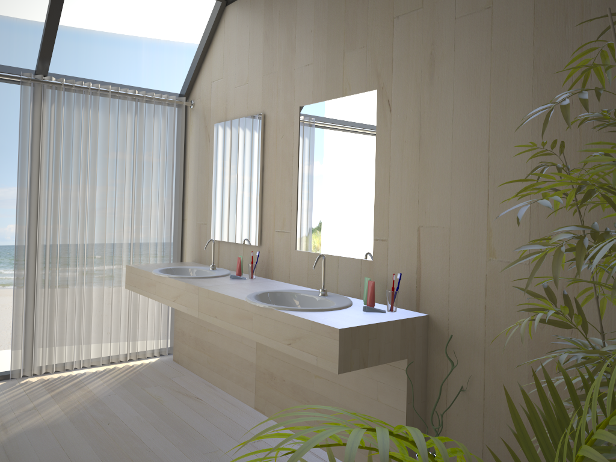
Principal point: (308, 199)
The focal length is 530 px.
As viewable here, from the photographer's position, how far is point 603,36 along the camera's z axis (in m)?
1.83

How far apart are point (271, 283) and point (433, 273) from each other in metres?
1.16

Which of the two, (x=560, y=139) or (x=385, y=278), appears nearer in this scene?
(x=560, y=139)

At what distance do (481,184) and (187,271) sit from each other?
2.32m

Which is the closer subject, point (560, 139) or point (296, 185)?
point (560, 139)

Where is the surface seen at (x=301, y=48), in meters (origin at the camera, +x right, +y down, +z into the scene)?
(-0.04, -0.91, 3.21)

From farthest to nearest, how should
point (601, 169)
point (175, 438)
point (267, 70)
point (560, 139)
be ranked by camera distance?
point (267, 70), point (175, 438), point (560, 139), point (601, 169)

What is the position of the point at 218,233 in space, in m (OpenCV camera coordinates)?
(-0.66, 0.25, 3.91)

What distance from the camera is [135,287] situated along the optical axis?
12.5ft

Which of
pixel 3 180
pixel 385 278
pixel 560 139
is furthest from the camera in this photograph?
pixel 3 180

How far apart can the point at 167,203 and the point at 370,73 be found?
2.22 metres

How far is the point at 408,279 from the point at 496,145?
0.74 metres

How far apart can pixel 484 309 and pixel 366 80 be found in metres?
1.28

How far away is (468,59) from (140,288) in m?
2.65

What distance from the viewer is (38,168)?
3657mm

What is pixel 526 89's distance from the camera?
6.72ft

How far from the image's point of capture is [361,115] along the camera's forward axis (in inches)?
109

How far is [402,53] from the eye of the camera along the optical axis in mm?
2558

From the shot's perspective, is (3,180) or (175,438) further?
(3,180)

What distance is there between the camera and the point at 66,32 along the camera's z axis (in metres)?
13.1

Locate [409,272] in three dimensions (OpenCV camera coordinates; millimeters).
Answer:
(473, 344, 2483)

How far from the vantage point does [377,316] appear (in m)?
2.33

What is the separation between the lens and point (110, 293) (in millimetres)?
3957
